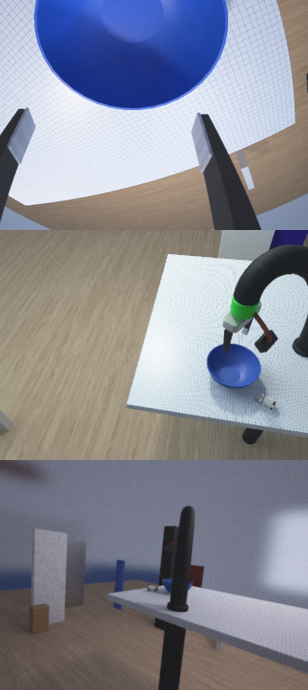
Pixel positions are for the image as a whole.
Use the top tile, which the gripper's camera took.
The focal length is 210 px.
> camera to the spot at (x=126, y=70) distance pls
It's roughly 9.9 in from the lens.
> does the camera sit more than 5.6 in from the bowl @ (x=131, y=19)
Yes
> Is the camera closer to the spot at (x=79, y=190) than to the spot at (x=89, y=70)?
No
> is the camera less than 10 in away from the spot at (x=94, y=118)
No
